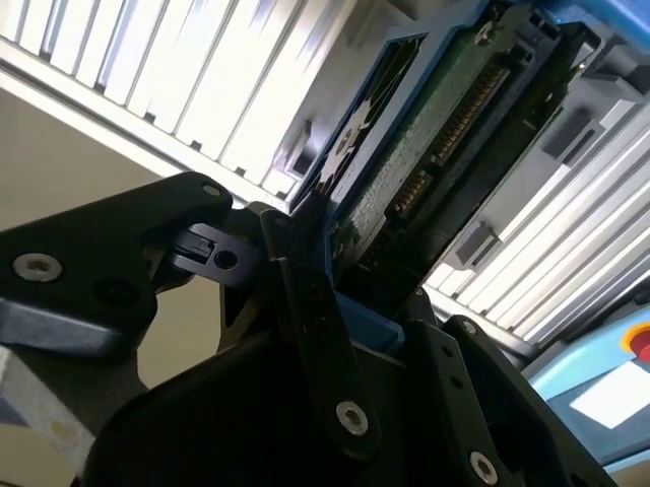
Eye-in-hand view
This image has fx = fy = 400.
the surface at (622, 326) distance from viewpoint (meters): 0.37
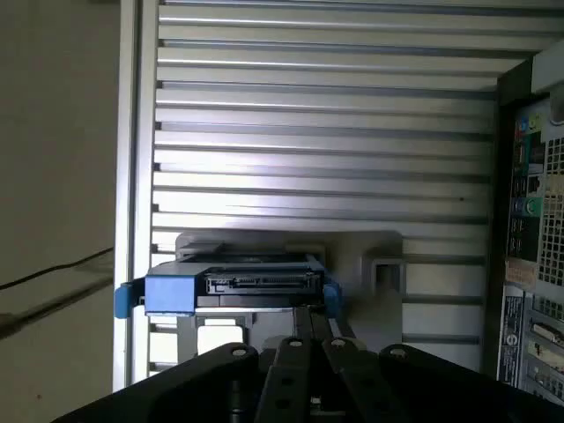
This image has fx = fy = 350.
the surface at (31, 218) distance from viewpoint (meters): 1.15
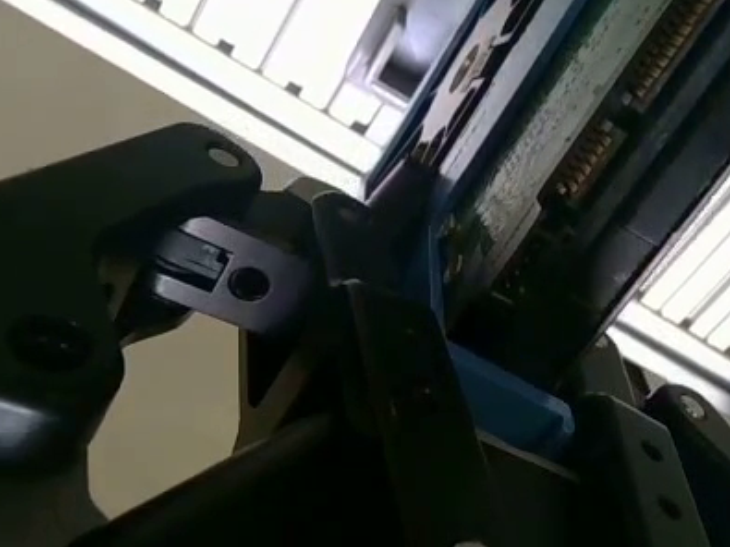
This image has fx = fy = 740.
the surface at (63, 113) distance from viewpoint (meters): 1.29
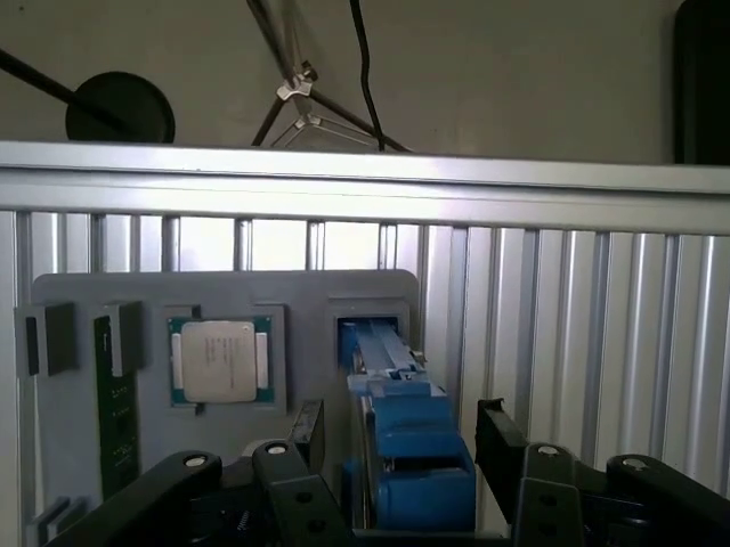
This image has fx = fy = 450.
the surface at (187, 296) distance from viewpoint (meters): 0.24
